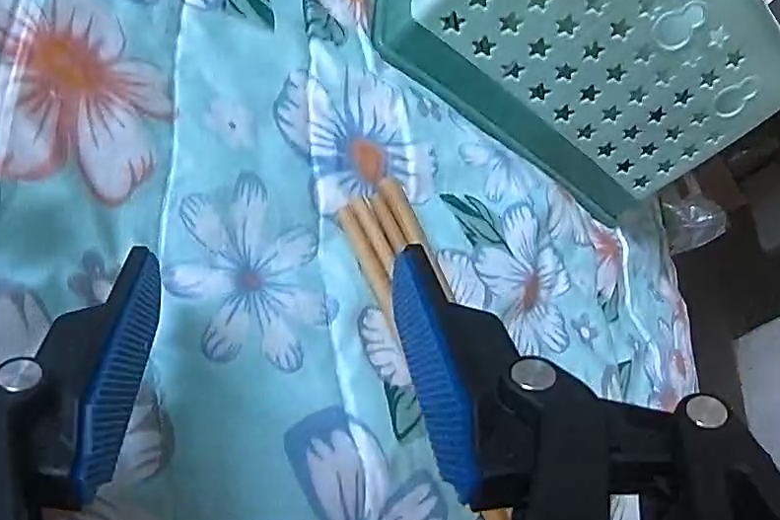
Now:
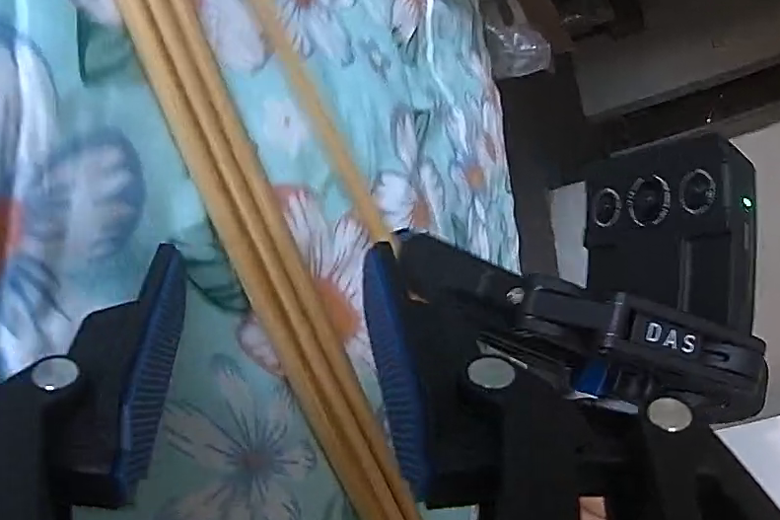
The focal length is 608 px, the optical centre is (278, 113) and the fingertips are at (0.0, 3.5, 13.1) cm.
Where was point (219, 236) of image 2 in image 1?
out of view
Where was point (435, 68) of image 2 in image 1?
[633, 310]
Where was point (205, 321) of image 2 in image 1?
out of view
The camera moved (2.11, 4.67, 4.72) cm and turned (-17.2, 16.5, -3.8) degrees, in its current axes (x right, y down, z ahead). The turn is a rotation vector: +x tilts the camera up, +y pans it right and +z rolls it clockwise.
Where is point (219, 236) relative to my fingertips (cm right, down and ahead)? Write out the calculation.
Same point in image 1: out of view, so can't triangulate
Depth ≈ 13.8 cm
Right of the camera = (x - centre x) * depth / focal length = (219 - 278) * 13.8 / 608 = -1.3 cm
Down from the camera = (y - centre y) * depth / focal length = (236 - 113) * 13.8 / 608 = 2.8 cm
Offset = (right, down, depth) - fingertips = (-1.3, 2.8, 13.8) - (0.0, 3.5, 13.1) = (-1.3, -0.7, 0.7) cm
Would closing now pinch that exact spot? maybe
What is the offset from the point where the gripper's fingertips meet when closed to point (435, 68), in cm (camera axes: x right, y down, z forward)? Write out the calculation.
Same point in image 1: (633, 310)
Lens distortion: too large to triangulate
Depth ≈ 30.6 cm
Right of the camera ≈ 8.1 cm
Down from the camera ≈ -2.3 cm
Offset = (right, down, depth) - fingertips = (8.1, -2.3, 30.6) - (0.0, 3.5, 13.1) = (8.1, -5.8, 17.5) cm
Would closing now pinch that exact spot? no
